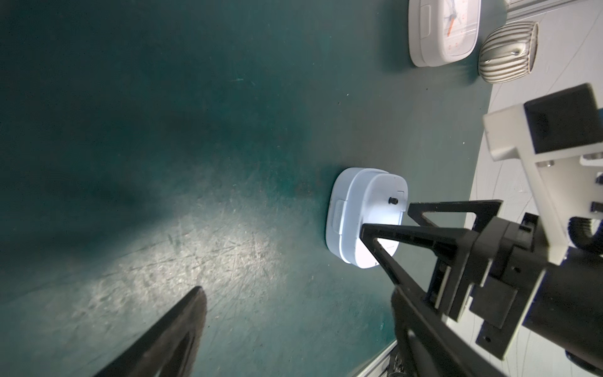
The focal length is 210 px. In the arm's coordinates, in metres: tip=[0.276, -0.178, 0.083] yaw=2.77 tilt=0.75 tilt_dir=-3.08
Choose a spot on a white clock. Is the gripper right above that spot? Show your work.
White clock: pixel (442, 21)
Where the gripper would land: (233, 243)
Gap right in the image ≈ 0.227 m
Gap up in the image ≈ 0.185 m
Image right, in the arm's axes = (cos(yaw), sin(yaw)) = (cos(2.77), sin(2.77)) = (-0.932, 0.363)
Image up, in the arm's axes = (-sin(yaw), cos(yaw)) = (-0.363, -0.932)
Move = gap right × image right + gap up × image up = 0.227 × (-0.932, 0.363) + 0.185 × (-0.363, -0.932) = (-0.279, -0.090) m
Target = tip + move = (0.276, -0.178) + (-0.279, -0.090) = (-0.003, -0.268) m
Distance to move = √((-0.279)² + (-0.090)²) = 0.293 m
Lined up (within 0.02 m)? 0.293 ≥ 0.02, so no
